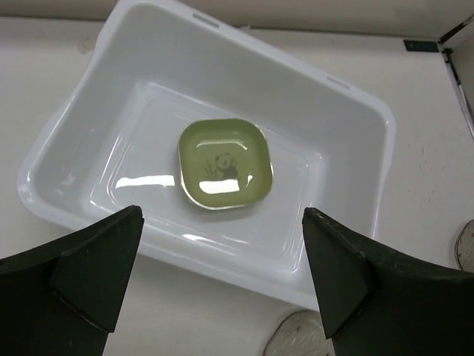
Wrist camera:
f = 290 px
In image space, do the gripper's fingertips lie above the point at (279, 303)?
yes
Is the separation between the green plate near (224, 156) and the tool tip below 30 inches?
yes
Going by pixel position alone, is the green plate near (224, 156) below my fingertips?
no
